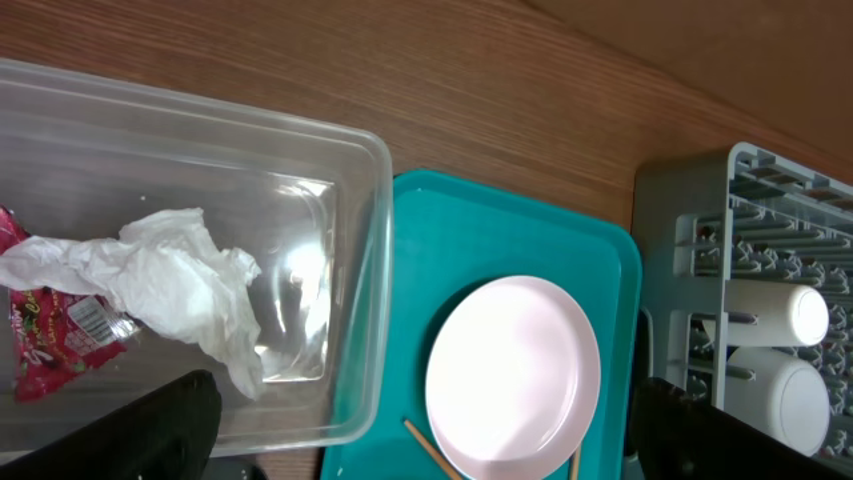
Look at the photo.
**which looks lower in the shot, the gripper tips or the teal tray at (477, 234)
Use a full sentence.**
In the shot, the gripper tips appear lower than the teal tray at (477, 234).

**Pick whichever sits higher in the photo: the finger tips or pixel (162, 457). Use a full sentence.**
In the photo, the finger tips appear higher than pixel (162, 457).

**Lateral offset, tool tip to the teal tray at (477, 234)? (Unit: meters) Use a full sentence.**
The left/right gap between the gripper fingers and the teal tray at (477, 234) measures 0.046m to the right.

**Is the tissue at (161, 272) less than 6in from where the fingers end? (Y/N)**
N

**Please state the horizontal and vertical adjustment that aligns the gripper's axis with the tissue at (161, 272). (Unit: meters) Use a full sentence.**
The sideways and vertical offset from the gripper's axis to the tissue at (161, 272) is 0.159m to the left and 0.058m down.

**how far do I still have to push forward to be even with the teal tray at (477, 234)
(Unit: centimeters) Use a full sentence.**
The remaining forward travel before the fingers are even with the teal tray at (477, 234) is 29.7cm.

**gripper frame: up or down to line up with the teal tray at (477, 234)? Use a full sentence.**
In the gripper's frame, pointing straight at the teal tray at (477, 234) requires the gripper to move down.

